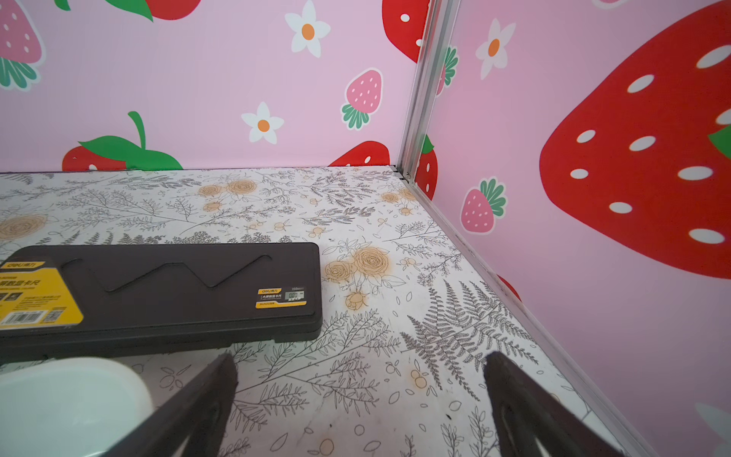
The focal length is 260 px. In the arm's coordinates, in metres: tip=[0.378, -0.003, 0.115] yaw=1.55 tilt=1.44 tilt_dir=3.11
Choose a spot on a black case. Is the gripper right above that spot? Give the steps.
Black case: pixel (161, 297)
Spot straight below the gripper: below the picture
Error right in the picture ≈ -0.143 m
Error up in the picture ≈ 0.082 m
Picture right, in the arm's axes = (cos(yaw), sin(yaw)) = (cos(1.55), sin(1.55)) = (0.021, 1.000)
Picture up, in the arm's axes = (-sin(yaw), cos(yaw)) = (-1.000, 0.021)
Move = error right × picture right + error up × picture up = -0.143 × (0.021, 1.000) + 0.082 × (-1.000, 0.021) = (-0.085, -0.141) m
Goal = tip + move = (0.378, -0.003) + (-0.085, -0.141) = (0.293, -0.144) m
Distance to move = √((-0.085)² + (-0.141)²) = 0.165 m
Lined up (within 0.02 m)? 0.165 ≥ 0.02, so no
